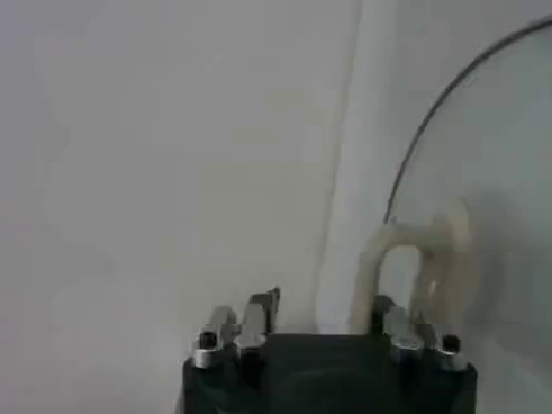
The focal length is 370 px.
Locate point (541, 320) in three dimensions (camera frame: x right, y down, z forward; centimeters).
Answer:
(11.6, 4.9, 15.3)

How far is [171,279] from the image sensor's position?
61.1 centimetres

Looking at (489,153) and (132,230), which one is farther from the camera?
(132,230)

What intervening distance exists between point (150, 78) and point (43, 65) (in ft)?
0.47

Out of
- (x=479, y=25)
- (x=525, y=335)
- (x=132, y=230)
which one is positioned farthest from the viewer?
(x=132, y=230)

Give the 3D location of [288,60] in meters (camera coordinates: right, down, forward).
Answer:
(0.019, -0.210, 0.530)

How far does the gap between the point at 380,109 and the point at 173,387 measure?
56.8cm

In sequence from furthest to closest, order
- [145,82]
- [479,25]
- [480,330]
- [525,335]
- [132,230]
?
[132,230] → [145,82] → [479,25] → [480,330] → [525,335]

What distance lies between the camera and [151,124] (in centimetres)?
55.1

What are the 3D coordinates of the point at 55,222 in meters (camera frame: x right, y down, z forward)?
(-0.333, 0.023, 0.584)

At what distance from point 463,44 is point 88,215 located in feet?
1.80

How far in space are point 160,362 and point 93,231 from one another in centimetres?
25.0

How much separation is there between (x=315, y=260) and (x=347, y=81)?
28.4 cm

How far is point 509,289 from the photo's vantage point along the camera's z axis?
0.566 ft

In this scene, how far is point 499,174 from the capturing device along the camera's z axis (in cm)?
18.7

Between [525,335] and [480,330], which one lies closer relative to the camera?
[525,335]

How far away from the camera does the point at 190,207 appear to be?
583 millimetres

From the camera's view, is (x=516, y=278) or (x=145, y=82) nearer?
(x=516, y=278)

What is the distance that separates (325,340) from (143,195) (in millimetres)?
498

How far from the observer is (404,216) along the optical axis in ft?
0.96

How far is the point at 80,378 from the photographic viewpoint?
648mm

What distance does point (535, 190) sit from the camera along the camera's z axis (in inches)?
6.35

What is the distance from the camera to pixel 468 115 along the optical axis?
21.7 centimetres
